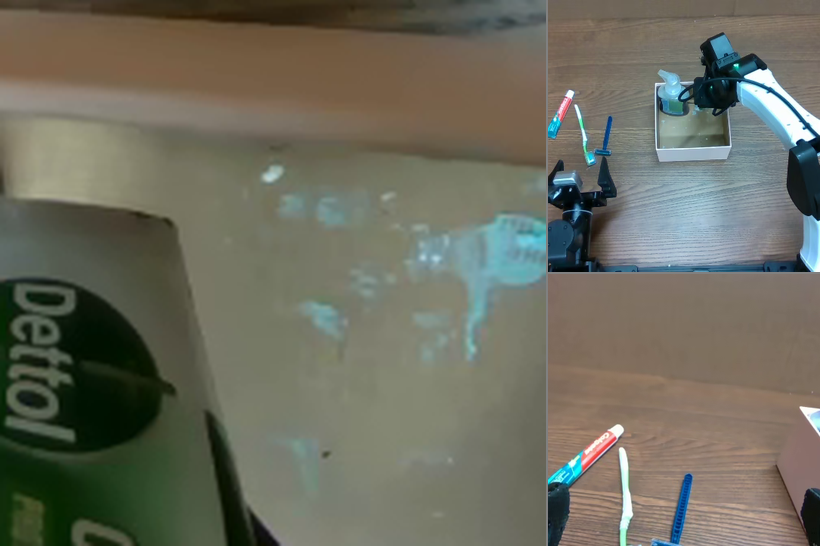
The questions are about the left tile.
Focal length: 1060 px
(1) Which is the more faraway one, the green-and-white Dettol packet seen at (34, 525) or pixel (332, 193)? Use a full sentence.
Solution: Of the green-and-white Dettol packet seen at (34, 525) and pixel (332, 193), the more remote from the camera is pixel (332, 193).
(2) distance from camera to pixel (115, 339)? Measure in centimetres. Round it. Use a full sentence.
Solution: Pixel (115, 339) has a depth from the camera of 9cm.
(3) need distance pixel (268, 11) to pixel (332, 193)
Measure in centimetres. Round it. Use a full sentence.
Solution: Pixel (268, 11) and pixel (332, 193) sit about 3cm from each other.
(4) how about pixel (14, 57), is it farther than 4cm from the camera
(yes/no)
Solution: Yes
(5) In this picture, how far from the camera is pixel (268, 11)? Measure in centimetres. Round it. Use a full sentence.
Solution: From the lens, pixel (268, 11) is about 16cm away.
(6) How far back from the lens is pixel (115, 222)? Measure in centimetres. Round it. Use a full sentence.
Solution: From the lens, pixel (115, 222) is about 11cm away.
